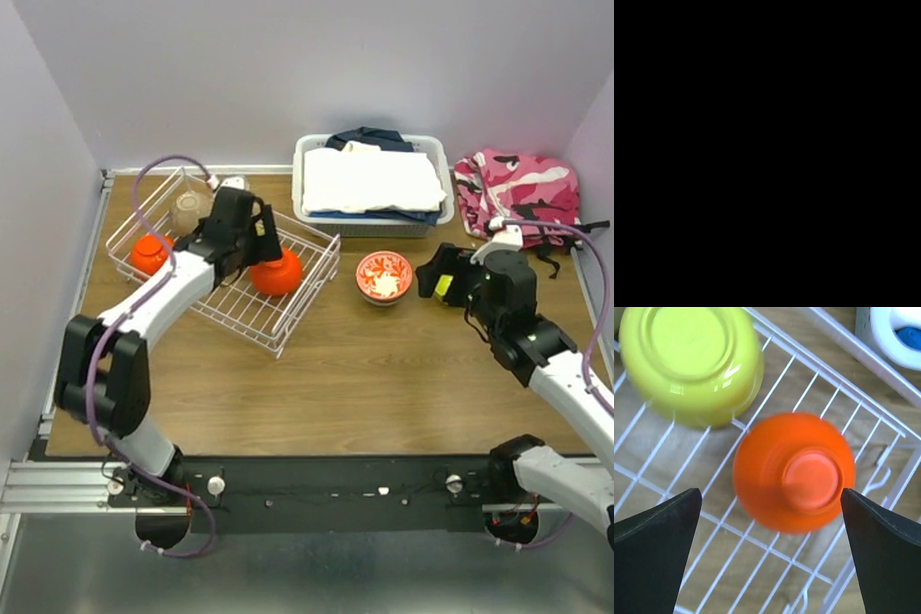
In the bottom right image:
[INFO] lens-to-orange bowl at pixel column 793, row 472 distance (inches): 7
[INFO] sensor-to-lime-yellow bowl at pixel column 691, row 360 distance (inches): 7
[INFO] distance the lime-yellow bowl at pixel column 691, row 360 to the orange bowl at pixel column 793, row 472 (inches): 4
[INFO] the point at column 912, row 568 z-depth (inches): 3
[INFO] the point at column 718, row 448 distance from lens (inches): 11
[INFO] measured depth of the point at column 796, row 499 (inches): 7
